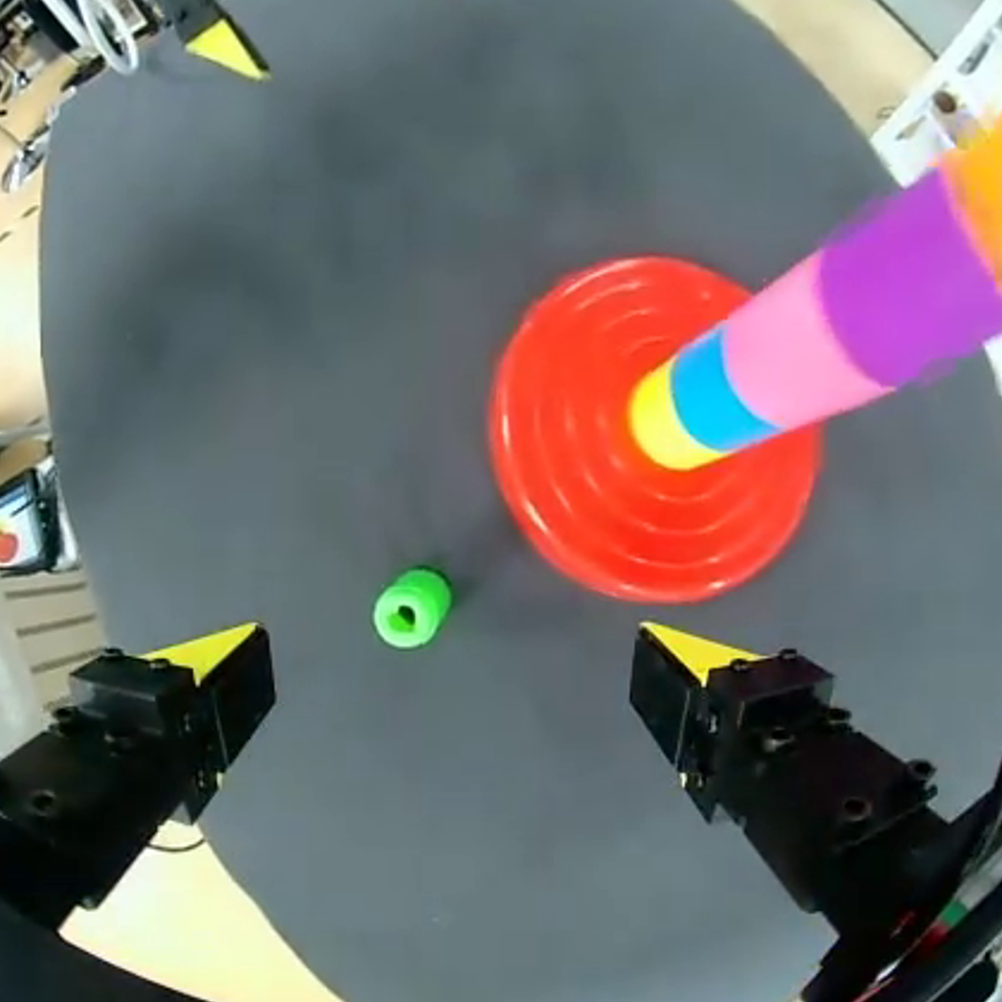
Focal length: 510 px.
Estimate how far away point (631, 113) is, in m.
0.26
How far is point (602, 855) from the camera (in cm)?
20.6
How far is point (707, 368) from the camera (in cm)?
14.2
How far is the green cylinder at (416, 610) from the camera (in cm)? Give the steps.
Actual size ≈ 2.6 cm
Endpoints: (389, 583), (438, 632)
Size in the image = sqrt((438 - 389)^2 + (632 - 583)^2) = 69 px
Depth = focal length * actual size / size in the image = 510 * 2.6 / 69 = 19.2 cm
